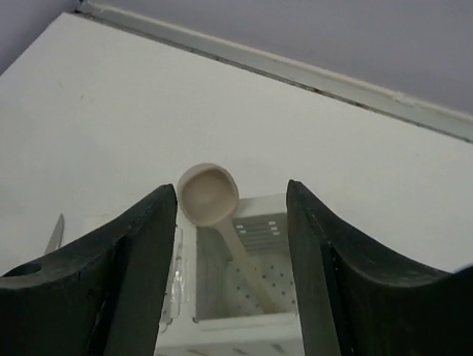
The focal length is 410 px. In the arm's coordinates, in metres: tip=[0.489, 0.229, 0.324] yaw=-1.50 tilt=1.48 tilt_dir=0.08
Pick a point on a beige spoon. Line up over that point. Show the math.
Beige spoon: pixel (208, 193)
Spot straight below the gripper: (303, 330)
Gap right in the image ≈ -0.051 m
Gap up in the image ≈ 0.073 m
Image right, in the arm's axes = (cos(yaw), sin(yaw)) = (cos(-1.50), sin(-1.50)) = (0.071, -0.997)
Image up, in the arm's axes = (-sin(yaw), cos(yaw)) = (0.997, 0.071)
Move = gap right · image right + gap up · image up = -0.051 · (0.071, -0.997) + 0.073 · (0.997, 0.071) = (0.069, 0.056) m
Target = tip + move = (0.489, 0.229) + (0.069, 0.056) = (0.558, 0.285) m
Length of the move = √(0.069² + 0.056²) = 0.089 m
Lined up to begin with (within 0.02 m)? 0.089 ≥ 0.02, so no
